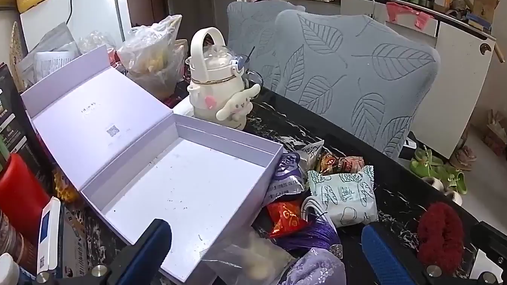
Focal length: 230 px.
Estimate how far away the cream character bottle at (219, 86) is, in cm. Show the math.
True size: about 12.1 cm
Endpoints: (209, 121), (230, 50)
Apparent size = sqrt((230 - 209)^2 + (121 - 50)^2) = 74 px
Depth = focal length * true size / apparent size = 230 * 12.1 / 74 = 37.6 cm
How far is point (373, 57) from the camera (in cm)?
45.2
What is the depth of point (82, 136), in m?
0.298
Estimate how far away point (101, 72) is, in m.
0.388
